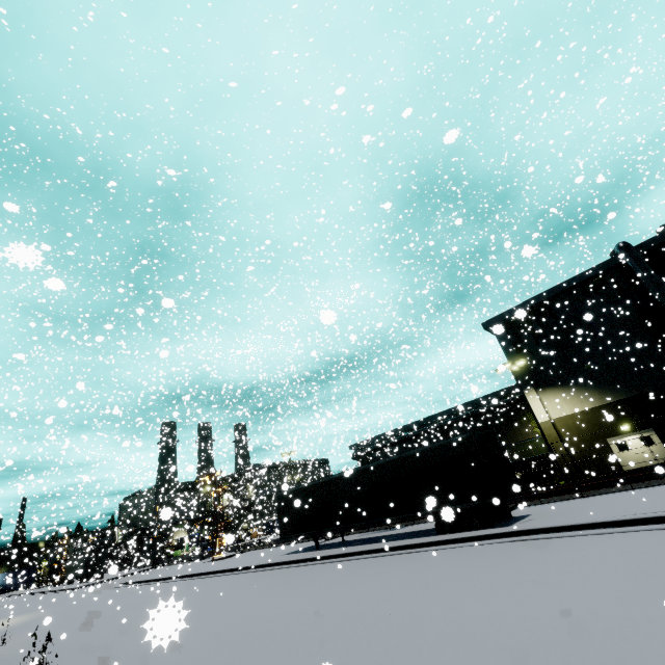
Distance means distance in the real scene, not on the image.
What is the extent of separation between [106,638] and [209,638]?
18.7ft

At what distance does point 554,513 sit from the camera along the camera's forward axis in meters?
13.4

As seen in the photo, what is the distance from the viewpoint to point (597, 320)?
94.2ft

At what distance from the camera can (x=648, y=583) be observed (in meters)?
5.71

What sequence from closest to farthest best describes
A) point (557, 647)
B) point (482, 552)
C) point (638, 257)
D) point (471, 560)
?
point (557, 647)
point (471, 560)
point (482, 552)
point (638, 257)

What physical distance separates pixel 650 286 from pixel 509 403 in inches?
751

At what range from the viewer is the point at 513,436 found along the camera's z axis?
32875 millimetres

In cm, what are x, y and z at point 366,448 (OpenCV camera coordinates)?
(508, 1744, 5006)

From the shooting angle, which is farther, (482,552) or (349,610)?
(482,552)

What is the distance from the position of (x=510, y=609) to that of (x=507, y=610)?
0.06 meters

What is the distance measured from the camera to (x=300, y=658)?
6.00m

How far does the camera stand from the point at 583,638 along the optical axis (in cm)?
449

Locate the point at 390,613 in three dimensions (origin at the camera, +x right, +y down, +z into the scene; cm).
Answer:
(125, 612, 723)

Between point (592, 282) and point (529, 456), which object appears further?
point (529, 456)

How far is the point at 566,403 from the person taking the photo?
95.3 ft

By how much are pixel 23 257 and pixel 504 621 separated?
7.82 m

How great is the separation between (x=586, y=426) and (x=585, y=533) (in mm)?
22561

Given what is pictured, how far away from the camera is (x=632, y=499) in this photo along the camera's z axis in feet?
41.1

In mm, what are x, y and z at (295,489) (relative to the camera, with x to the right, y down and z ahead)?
(-2444, 10430, 22031)

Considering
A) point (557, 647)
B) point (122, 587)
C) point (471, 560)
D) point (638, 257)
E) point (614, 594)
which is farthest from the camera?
point (122, 587)

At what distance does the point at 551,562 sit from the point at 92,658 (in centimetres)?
1241

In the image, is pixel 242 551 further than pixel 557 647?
Yes

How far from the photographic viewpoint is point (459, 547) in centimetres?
1255
